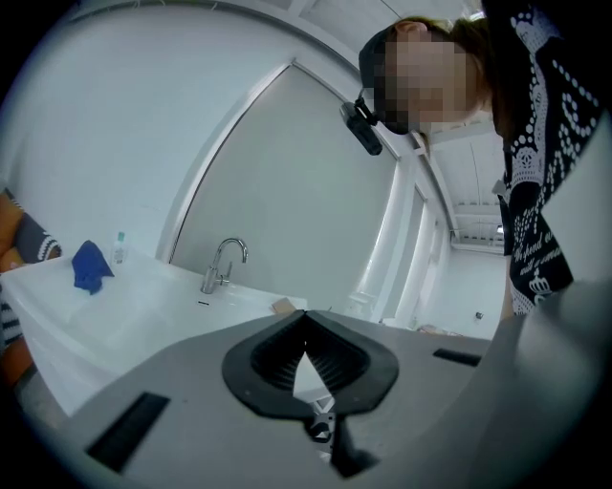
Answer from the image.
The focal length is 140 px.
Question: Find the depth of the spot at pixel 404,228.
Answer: The depth is 137.1 cm.

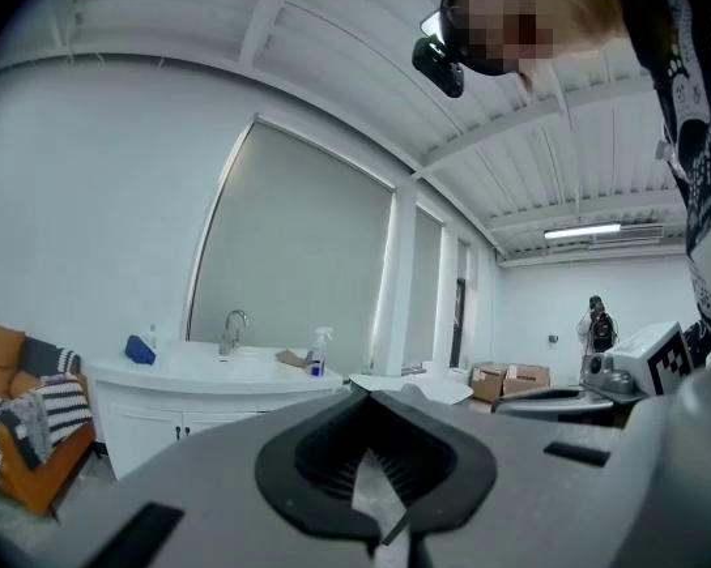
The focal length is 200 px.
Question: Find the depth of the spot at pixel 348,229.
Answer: The depth is 180.9 cm.

